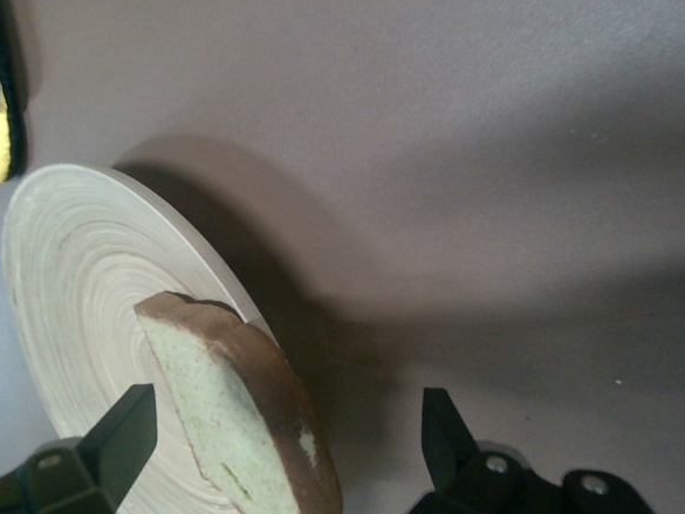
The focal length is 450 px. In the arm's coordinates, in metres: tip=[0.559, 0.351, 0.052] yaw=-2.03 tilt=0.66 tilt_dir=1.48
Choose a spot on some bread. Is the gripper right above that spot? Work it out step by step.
Bread: pixel (246, 413)
Where the gripper would land: (293, 399)
Error right in the image ≈ -0.018 m
Error up in the image ≈ -0.010 m
Image right, in the arm's axes = (cos(yaw), sin(yaw)) = (cos(-2.03), sin(-2.03)) = (-0.443, -0.896)
Image up, in the arm's axes = (-sin(yaw), cos(yaw)) = (0.896, -0.443)
Move = error right * image right + error up * image up = -0.018 * (-0.443, -0.896) + (-0.010) * (0.896, -0.443) = (-0.001, 0.021) m
Goal = tip + move = (0.559, 0.351) + (-0.001, 0.021) = (0.558, 0.372) m
Distance to move = sqrt((-0.001)^2 + 0.021^2) = 0.021 m
Lined up (within 0.02 m)? 0.021 >= 0.02, so no
